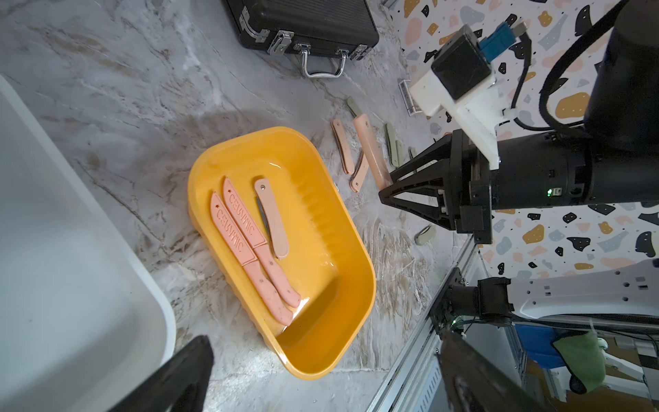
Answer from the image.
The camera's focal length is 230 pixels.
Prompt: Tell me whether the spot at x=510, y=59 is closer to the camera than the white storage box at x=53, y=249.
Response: Nope

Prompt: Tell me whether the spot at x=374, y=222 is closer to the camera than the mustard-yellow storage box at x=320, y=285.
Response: Nope

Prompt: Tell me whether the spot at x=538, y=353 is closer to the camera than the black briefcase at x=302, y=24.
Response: Nope

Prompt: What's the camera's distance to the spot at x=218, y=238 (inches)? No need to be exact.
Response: About 10 inches.

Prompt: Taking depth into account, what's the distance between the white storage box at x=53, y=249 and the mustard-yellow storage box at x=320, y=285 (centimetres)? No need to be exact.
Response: Roughly 26 centimetres.

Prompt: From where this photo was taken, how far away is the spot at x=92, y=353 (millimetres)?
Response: About 183 millimetres.

